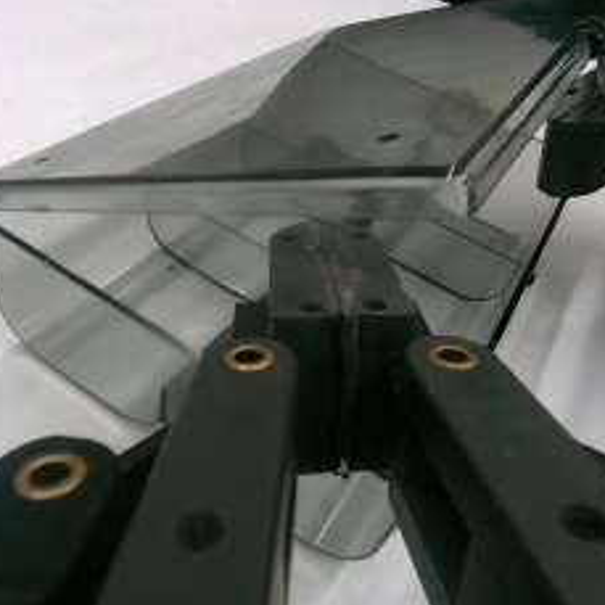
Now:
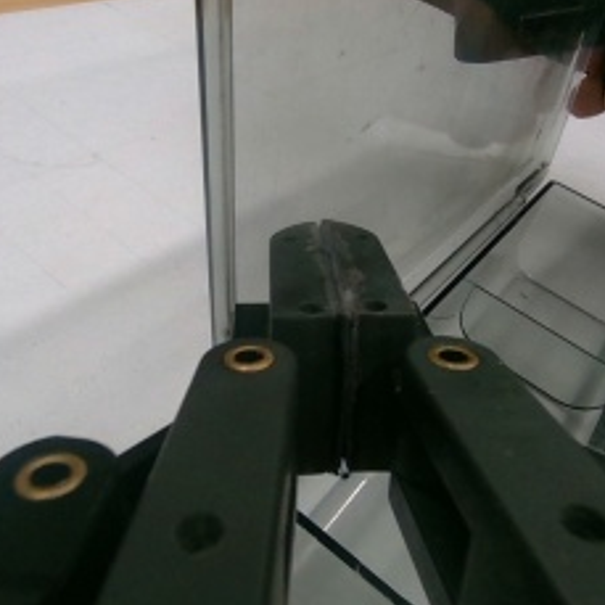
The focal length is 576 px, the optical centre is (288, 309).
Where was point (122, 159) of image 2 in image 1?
out of view
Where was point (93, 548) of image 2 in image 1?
on the gripper
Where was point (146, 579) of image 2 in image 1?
on the gripper
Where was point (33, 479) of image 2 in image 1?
on the gripper
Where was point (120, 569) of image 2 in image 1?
on the gripper
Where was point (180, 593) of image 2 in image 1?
on the gripper
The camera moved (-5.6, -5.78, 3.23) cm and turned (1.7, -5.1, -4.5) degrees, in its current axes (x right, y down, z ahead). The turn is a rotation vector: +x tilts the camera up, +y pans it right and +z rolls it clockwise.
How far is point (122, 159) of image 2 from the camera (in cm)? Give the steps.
In image 1: out of view, so can't triangulate
Depth by eye ≈ 26.1 cm
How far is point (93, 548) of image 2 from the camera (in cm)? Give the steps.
In image 1: it moves with the camera, so can't triangulate
Depth by eye ≈ 5.5 cm
